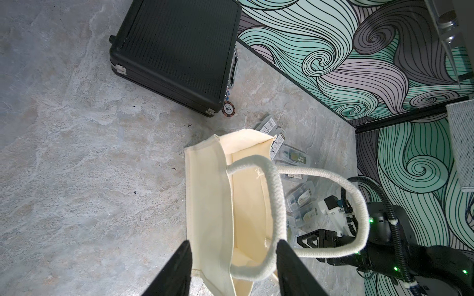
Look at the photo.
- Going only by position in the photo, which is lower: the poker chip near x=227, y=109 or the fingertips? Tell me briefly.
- The fingertips are lower in the photo.
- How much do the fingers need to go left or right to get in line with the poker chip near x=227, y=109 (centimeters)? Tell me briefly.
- Roughly 1.5 cm to the left.
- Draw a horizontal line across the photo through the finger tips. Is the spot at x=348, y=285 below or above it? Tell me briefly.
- The spot at x=348, y=285 appears below the finger tips in the photo.
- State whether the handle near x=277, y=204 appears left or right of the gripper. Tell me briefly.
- Going by the photo, right.
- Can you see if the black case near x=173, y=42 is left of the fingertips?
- Yes
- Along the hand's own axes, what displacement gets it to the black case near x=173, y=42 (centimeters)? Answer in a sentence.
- Go 11.9 cm to the left, 11.9 cm up and 32.1 cm forward.
